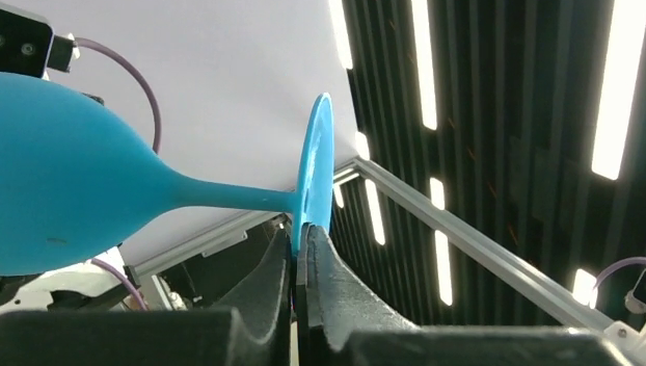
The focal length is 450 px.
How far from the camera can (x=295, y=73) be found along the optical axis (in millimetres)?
872

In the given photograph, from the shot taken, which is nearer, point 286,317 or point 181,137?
point 286,317

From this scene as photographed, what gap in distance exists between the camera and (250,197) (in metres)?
0.146

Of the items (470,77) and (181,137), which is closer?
(181,137)

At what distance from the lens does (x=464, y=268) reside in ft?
9.697

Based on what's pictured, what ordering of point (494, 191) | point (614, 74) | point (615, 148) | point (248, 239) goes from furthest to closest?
point (494, 191)
point (615, 148)
point (614, 74)
point (248, 239)

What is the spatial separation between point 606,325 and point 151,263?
770mm

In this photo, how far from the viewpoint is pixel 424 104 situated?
257.6 cm

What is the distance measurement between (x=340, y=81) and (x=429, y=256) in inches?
107.72

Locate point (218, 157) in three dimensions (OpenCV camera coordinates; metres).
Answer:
(-0.206, -0.050, 0.873)

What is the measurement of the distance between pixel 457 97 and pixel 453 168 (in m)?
0.474

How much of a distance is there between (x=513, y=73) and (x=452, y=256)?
139.4 cm

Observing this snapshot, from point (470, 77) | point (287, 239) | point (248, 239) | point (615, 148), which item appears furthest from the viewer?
point (470, 77)

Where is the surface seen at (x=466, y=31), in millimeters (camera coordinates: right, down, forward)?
(670, -707, 2111)

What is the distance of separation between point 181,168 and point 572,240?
6.111 feet

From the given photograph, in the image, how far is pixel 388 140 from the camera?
3203mm

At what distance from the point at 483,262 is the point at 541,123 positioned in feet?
4.869

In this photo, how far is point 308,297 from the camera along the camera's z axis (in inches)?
3.46

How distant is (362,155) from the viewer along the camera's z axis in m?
1.035

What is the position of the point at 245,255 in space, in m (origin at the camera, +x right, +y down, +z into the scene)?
(-0.191, 0.177, 1.099)

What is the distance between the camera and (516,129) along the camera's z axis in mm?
2121

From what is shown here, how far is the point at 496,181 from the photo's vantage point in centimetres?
235.4

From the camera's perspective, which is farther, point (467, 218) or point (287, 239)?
point (467, 218)
